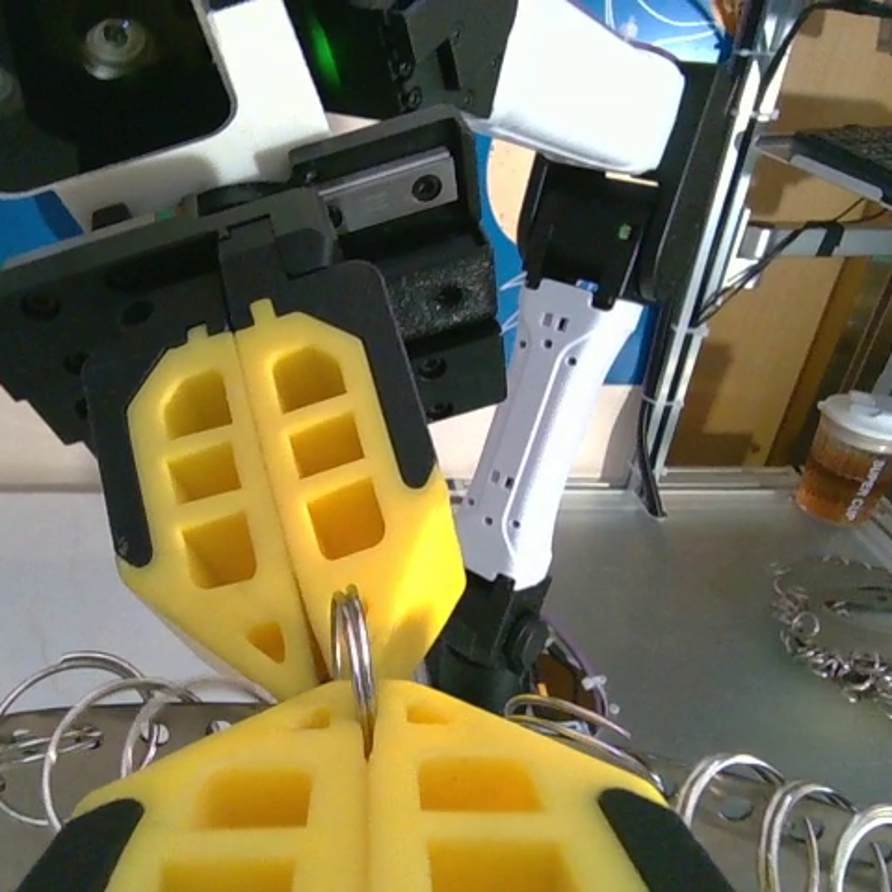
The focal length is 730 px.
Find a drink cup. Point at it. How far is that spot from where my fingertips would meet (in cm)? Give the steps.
Where the fingertips would meet: at (371, 717), depth ≈ 9.4 cm
Drink cup: at (868, 432), depth ≈ 73.8 cm
Forward = object depth - fingertip depth = 73.8 - 9.4 = 64.4 cm
Right of the fingertips ≈ 51.7 cm
Down from the fingertips ≈ -4.8 cm
Straight-line distance = √(forward² + right² + down²) = √(64.4² + 51.7² + (-4.8)²) = 82.7 cm
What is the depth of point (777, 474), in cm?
88.4
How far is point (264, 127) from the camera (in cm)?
13.7
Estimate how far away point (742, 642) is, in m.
0.646
